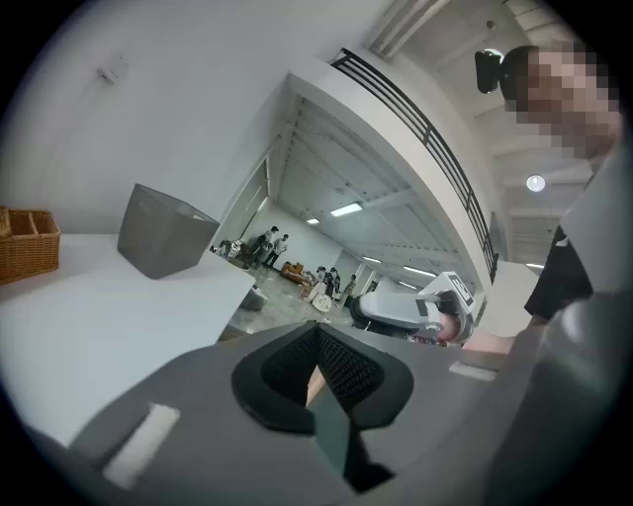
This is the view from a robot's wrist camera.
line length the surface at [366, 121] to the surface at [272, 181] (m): 3.234
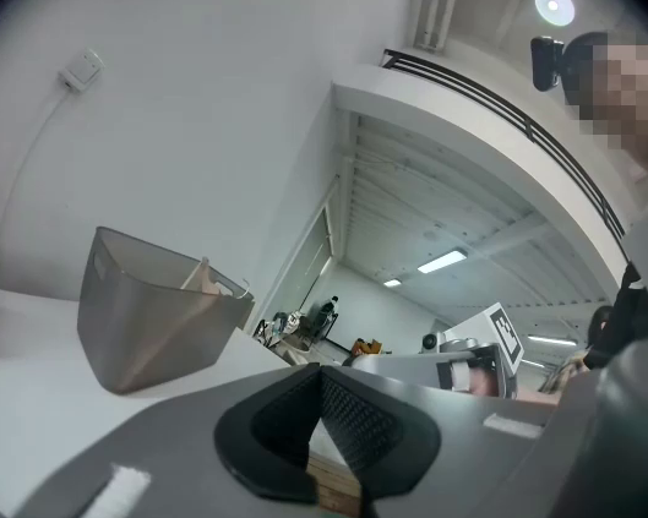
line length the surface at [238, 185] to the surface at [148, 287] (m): 0.837
